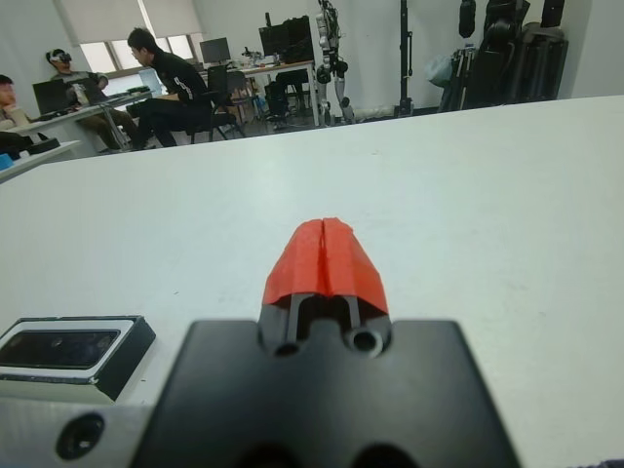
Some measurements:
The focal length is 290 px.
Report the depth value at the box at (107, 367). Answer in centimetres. approx. 16.0 cm
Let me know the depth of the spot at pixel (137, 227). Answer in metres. approx. 0.342 m
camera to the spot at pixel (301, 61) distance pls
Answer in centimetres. approx. 282.0 cm
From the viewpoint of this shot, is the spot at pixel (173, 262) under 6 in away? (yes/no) no
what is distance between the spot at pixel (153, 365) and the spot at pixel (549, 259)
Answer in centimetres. approx. 27.0 cm
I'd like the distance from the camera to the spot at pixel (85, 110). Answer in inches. approx. 93.3 in
